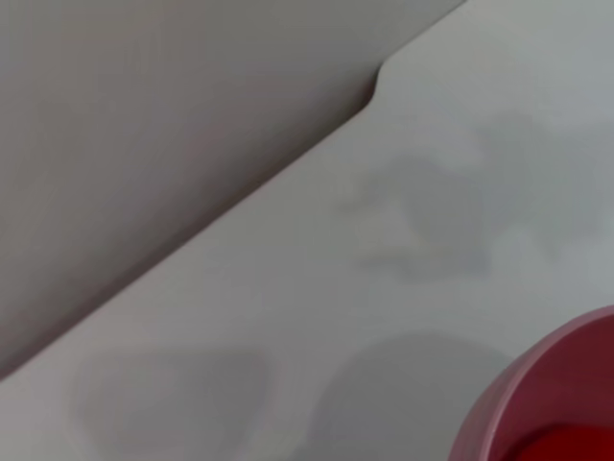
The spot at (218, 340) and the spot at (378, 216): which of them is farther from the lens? spot at (378, 216)
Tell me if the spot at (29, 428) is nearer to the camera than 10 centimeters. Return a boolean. False
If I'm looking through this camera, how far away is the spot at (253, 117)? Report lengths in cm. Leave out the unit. 38.8
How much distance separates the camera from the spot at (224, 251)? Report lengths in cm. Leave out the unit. 36.1
